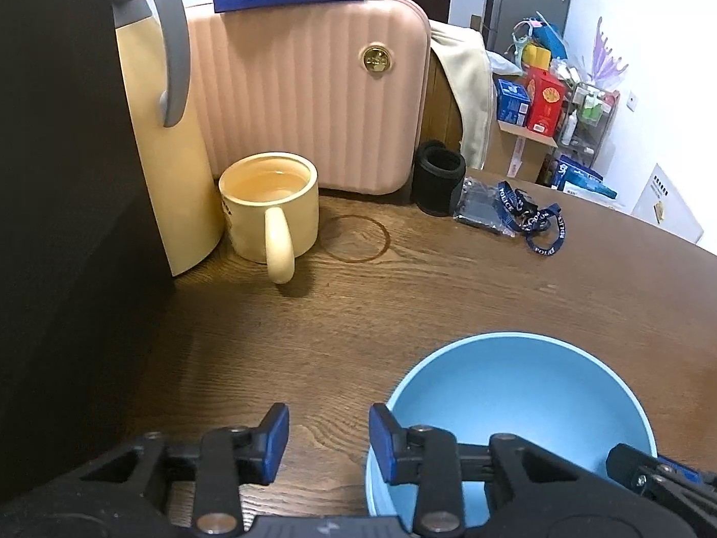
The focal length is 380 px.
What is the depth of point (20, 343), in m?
0.153
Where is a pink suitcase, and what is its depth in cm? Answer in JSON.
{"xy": [306, 90], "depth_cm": 33.8}
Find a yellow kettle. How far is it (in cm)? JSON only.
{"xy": [168, 130], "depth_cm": 26.0}
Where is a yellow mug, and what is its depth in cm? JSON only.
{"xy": [270, 213], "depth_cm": 31.8}
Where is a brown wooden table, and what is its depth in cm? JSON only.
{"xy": [433, 295], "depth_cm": 35.8}
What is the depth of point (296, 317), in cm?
34.2
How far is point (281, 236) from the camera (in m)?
0.309
